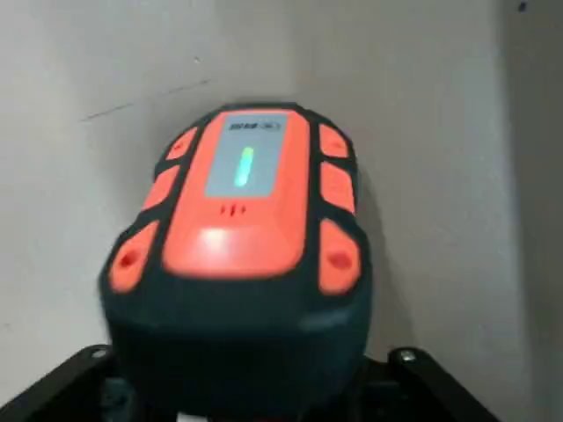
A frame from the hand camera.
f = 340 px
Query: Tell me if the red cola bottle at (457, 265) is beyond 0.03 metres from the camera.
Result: not visible
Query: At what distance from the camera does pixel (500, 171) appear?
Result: 0.161 metres
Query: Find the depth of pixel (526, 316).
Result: 0.184 metres
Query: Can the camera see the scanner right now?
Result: yes
